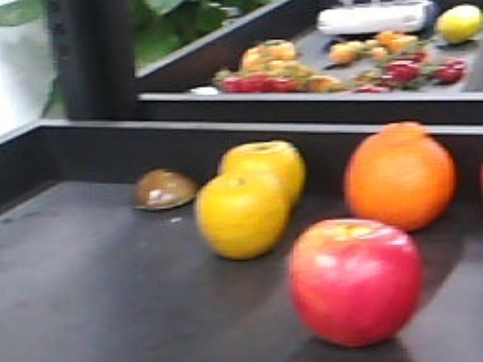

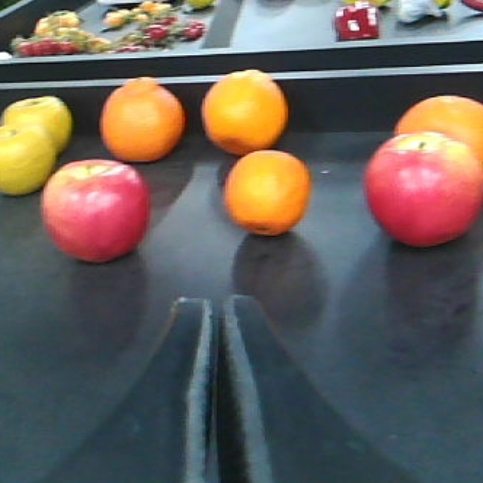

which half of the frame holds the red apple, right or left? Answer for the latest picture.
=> Left
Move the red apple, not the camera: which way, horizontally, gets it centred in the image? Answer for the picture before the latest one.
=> Left
